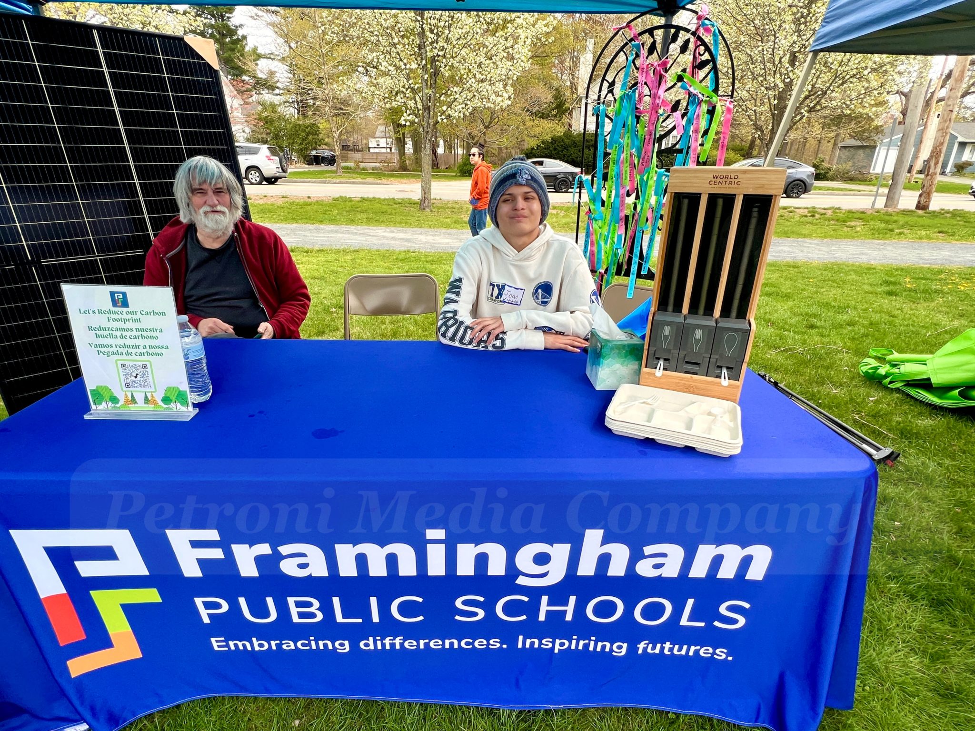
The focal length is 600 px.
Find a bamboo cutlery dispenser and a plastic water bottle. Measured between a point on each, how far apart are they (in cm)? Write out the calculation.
Bamboo cutlery dispenser: pixel (710, 277), depth ≈ 138.9 cm
Plastic water bottle: pixel (194, 360), depth ≈ 141.0 cm
Gap in the image plane ≈ 122.7 cm
Depth gap = 141.0 - 138.9 = 2.1 cm
Distance = √(gap in the image plane² + depth gap²) = √(122.7² + 2.1²) = 122.7 cm
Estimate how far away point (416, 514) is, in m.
1.25
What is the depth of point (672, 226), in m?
1.37
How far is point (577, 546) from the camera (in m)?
1.29
